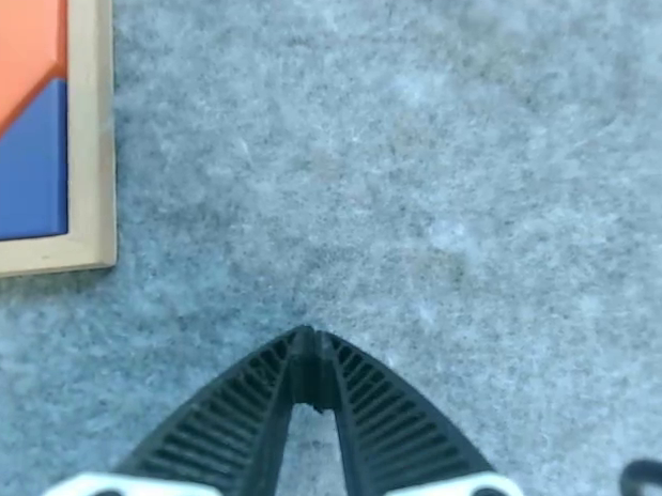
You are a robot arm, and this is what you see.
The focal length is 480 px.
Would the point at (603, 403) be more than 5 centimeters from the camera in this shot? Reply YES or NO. YES
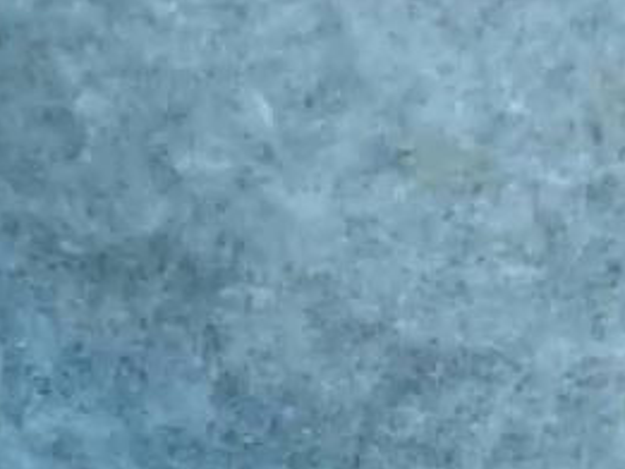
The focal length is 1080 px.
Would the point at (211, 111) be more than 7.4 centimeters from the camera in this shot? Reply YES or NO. YES
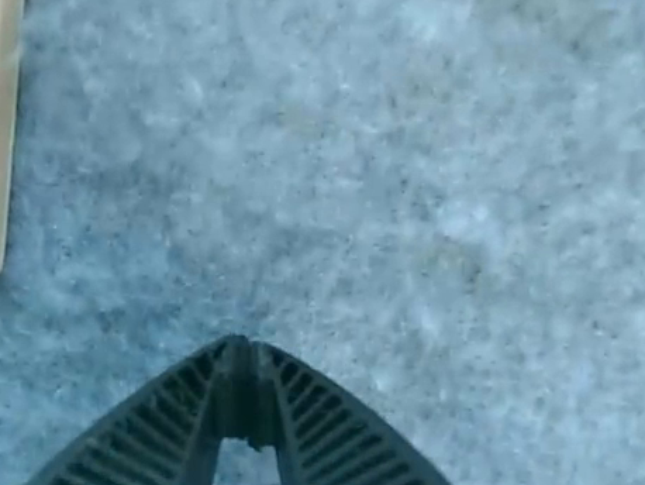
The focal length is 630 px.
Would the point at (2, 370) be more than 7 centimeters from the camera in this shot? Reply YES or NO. YES
